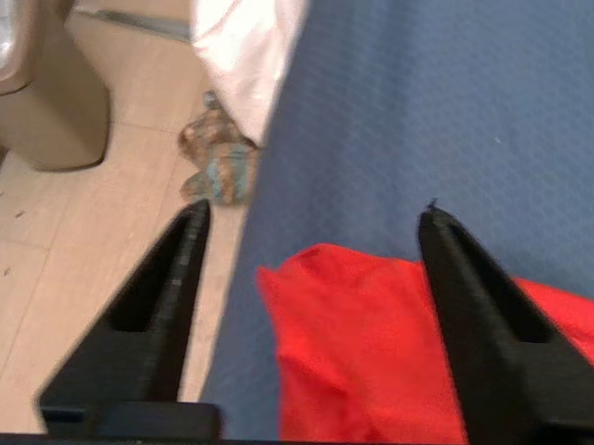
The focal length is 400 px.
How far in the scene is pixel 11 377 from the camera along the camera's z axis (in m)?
0.774

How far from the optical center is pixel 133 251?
865mm

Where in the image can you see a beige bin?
[8,80]

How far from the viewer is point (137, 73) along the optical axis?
1018mm

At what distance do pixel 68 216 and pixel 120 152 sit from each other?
0.622ft

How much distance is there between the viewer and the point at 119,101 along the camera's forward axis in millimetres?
990

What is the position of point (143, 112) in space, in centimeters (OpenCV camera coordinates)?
(-38.2, -27.2, 98.1)

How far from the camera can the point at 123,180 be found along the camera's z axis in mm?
921

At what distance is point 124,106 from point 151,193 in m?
0.254

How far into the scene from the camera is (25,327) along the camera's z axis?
808 mm

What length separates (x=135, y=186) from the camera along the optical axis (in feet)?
3.007

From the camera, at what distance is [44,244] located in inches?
34.13

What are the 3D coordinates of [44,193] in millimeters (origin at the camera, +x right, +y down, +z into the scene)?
(-586, -68, 905)

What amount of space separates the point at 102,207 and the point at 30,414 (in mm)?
443

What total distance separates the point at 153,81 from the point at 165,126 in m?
0.140
